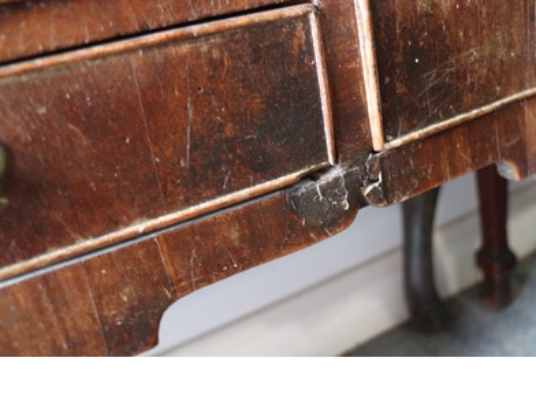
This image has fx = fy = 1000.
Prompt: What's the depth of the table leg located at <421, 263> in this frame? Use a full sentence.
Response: From where the picture was taken, the table leg located at <421, 263> is about 6.8 feet away.

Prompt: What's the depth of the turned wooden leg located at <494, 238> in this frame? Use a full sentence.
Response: From where the picture was taken, the turned wooden leg located at <494, 238> is about 6.9 feet away.

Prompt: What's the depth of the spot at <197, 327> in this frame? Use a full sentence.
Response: From where the picture was taken, the spot at <197, 327> is about 6.3 feet away.

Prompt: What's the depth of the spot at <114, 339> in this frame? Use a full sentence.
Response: From where the picture was taken, the spot at <114, 339> is about 4.1 feet away.

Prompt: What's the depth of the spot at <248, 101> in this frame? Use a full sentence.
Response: From where the picture was taken, the spot at <248, 101> is about 4.1 feet away.

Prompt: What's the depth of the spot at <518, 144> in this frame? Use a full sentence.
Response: From where the picture was taken, the spot at <518, 144> is about 4.7 feet away.

